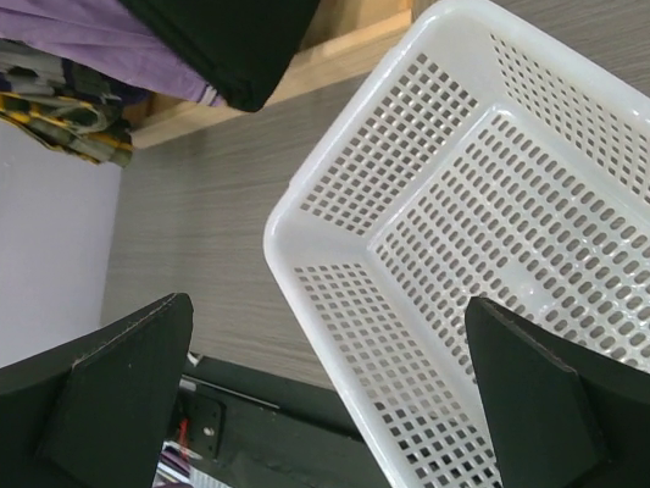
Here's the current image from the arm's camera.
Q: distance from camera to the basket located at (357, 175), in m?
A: About 0.418 metres
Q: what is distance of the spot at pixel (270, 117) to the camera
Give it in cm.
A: About 61.4 centimetres
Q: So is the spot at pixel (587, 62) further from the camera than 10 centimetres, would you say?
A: Yes
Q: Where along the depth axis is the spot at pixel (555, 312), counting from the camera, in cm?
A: About 35.5 centimetres
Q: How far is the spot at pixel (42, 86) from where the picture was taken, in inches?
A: About 21.3 inches
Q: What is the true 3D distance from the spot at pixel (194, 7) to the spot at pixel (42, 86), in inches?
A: About 10.2 inches
